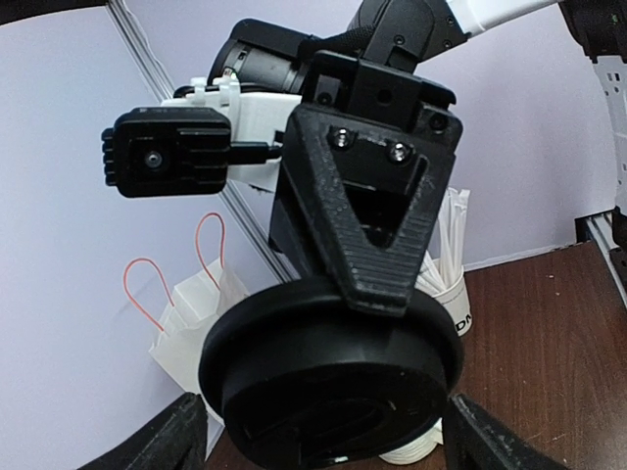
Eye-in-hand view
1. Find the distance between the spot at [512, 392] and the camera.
14.0 inches or so.
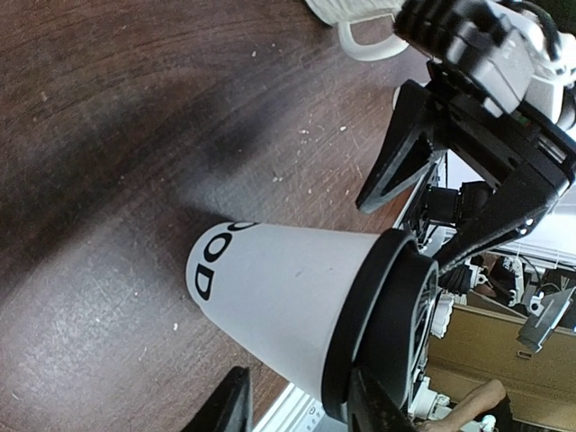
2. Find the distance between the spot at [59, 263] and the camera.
4.3 inches or so.
